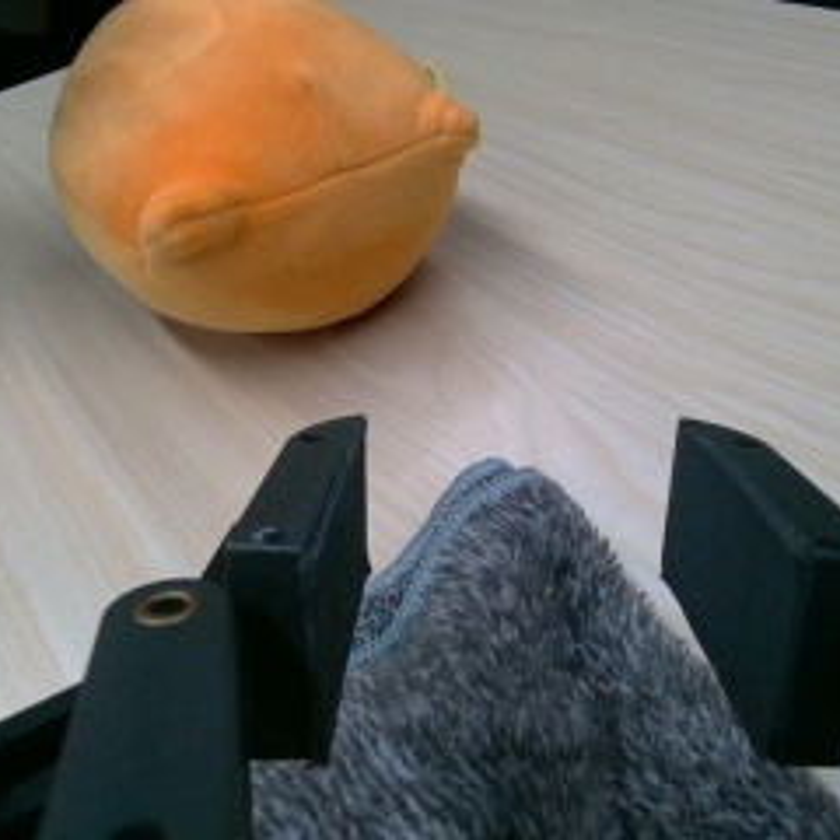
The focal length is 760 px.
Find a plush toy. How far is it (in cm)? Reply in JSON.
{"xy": [246, 166], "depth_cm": 20.7}
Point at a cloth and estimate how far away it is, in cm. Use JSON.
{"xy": [526, 684], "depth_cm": 13.1}
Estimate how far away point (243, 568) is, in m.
0.07
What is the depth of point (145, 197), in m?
0.21
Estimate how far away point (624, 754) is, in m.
0.13
